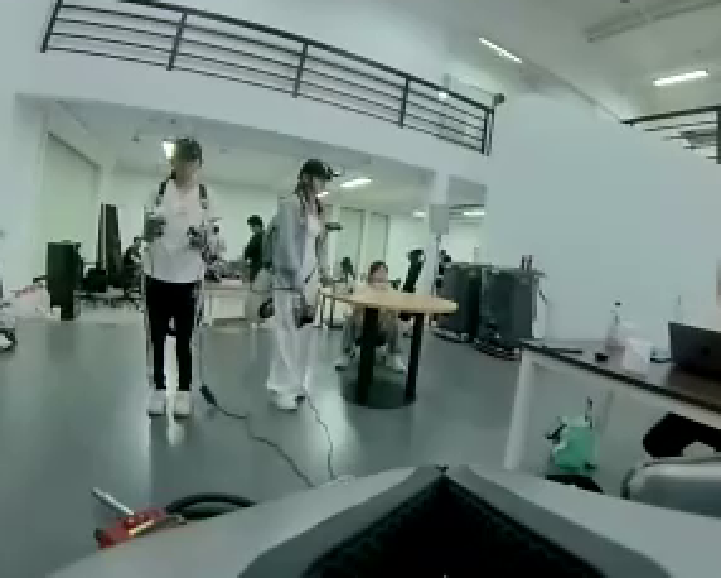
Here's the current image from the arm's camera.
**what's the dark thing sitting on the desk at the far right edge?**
It's a laptop, partly cut off by the frame.

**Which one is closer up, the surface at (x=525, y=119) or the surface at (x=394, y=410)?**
the surface at (x=394, y=410)

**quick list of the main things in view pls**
People, a round-edged wooden-top table, a desk with a laptop, a black railing, cables on the floor and a green bag.

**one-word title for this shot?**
Workspace

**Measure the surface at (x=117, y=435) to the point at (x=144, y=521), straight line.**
4.7 ft

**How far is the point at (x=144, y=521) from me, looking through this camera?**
2.5 ft

